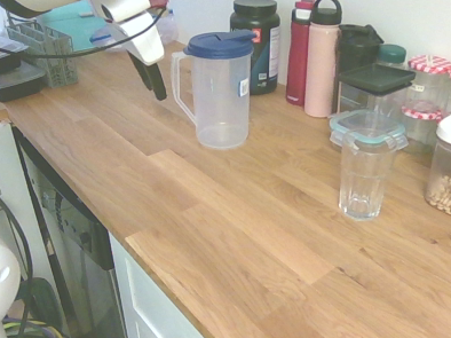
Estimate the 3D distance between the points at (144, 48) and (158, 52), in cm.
2.3
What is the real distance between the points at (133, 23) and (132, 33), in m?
0.016
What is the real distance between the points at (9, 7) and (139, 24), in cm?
17.7
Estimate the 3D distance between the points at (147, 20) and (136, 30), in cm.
2.3
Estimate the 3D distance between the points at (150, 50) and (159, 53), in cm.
1.6
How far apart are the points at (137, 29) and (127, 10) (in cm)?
3.0
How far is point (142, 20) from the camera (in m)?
0.700
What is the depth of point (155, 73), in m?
0.801
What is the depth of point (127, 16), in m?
0.687
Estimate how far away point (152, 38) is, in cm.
71.1
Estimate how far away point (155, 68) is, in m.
0.794
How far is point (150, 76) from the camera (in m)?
0.798
